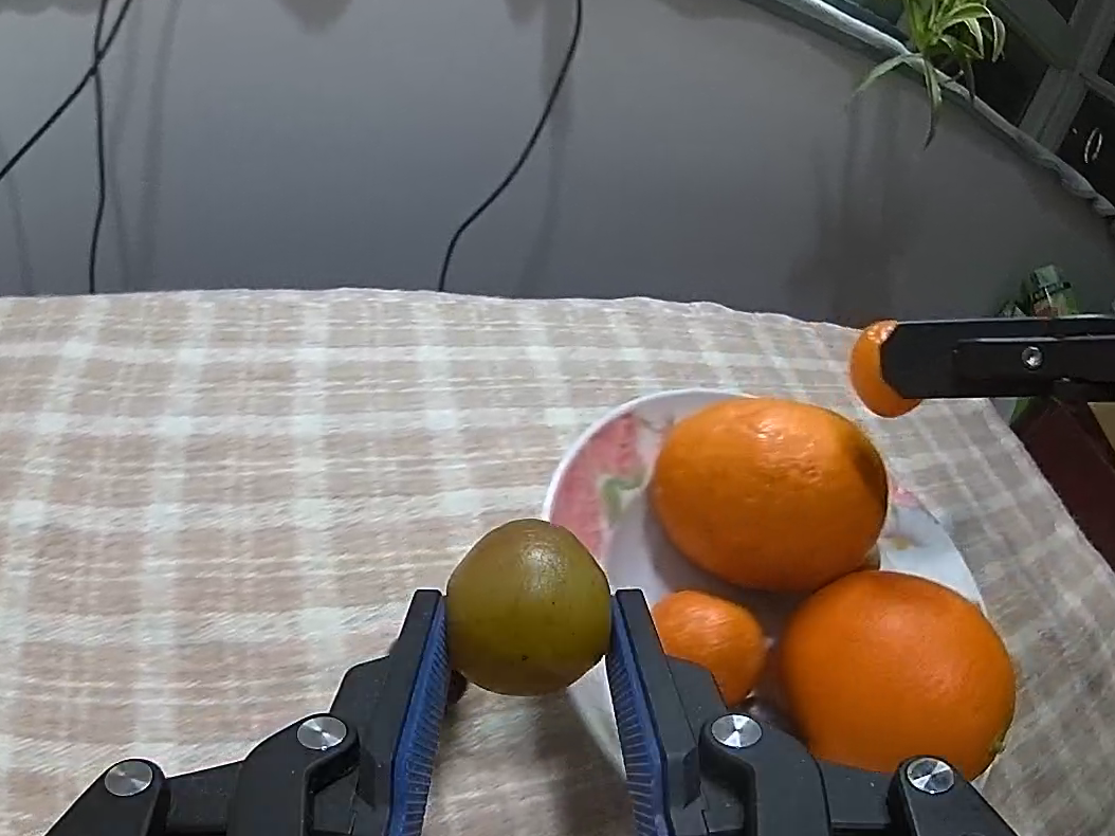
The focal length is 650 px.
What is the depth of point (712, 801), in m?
0.069
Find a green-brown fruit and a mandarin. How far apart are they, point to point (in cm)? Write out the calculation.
Green-brown fruit: pixel (529, 610), depth ≈ 10.7 cm
Mandarin: pixel (871, 373), depth ≈ 14.6 cm
Gap across the image ≈ 9.7 cm
Depth gap = 14.6 - 10.7 = 3.9 cm
Total distance = √(gap across the image² + depth gap²) = √(9.7² + 3.9²) = 10.5 cm
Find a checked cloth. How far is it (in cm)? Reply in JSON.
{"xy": [67, 533], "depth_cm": 16.2}
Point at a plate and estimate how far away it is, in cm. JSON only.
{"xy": [596, 470], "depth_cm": 20.2}
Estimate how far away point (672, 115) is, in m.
0.413
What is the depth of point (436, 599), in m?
0.114
